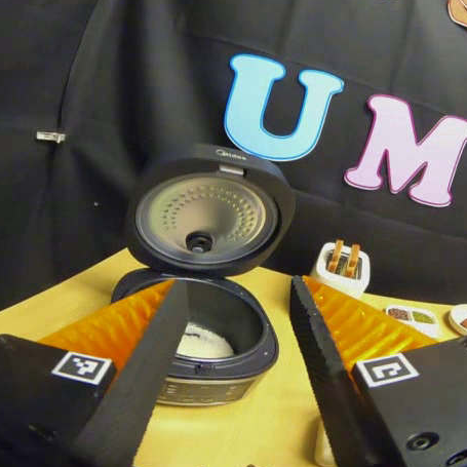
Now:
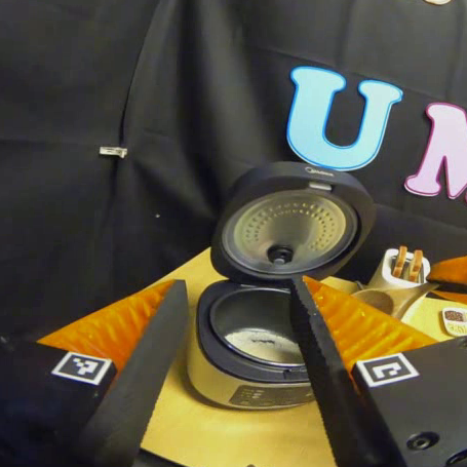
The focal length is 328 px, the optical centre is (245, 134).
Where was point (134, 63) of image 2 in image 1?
[76, 48]
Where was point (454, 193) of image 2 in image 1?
[396, 187]
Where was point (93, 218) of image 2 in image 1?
[31, 205]
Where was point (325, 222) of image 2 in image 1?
[244, 209]
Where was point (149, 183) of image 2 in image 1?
[86, 170]
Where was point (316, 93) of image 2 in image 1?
[255, 82]
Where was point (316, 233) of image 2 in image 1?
[235, 221]
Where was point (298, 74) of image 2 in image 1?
[237, 61]
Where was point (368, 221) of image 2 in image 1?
[289, 210]
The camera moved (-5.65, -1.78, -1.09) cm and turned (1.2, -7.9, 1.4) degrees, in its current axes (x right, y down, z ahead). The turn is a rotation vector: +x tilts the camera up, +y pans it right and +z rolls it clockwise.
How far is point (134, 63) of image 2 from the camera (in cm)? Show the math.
Match in image 1: (76, 48)
Lens distortion: too large to triangulate
Depth ≈ 100.4 cm
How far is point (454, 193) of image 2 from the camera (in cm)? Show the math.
Match in image 1: (396, 187)
Lens distortion: too large to triangulate
Depth ≈ 80.9 cm
